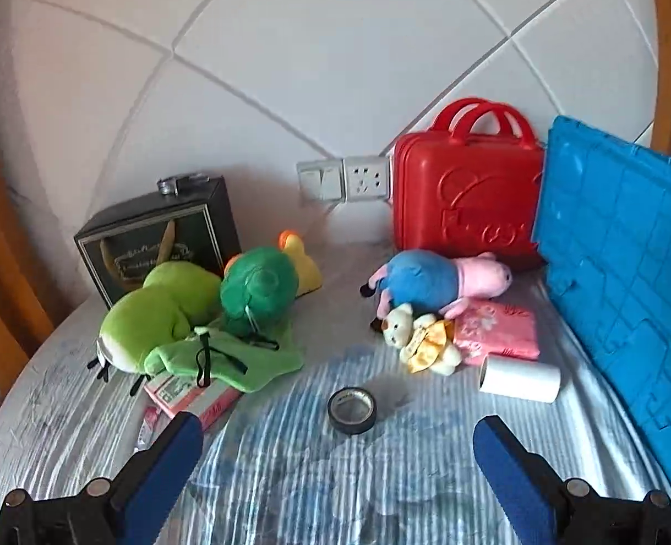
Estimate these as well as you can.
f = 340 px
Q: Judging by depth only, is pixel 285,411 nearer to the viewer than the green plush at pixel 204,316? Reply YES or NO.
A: YES
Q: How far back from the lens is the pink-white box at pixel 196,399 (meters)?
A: 0.339 m
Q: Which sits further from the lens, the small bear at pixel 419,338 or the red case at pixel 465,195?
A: The red case
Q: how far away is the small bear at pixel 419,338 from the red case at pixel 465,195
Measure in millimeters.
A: 222 mm
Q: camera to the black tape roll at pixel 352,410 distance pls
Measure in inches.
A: 14.4 in
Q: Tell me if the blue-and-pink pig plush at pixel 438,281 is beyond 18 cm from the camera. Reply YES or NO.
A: YES
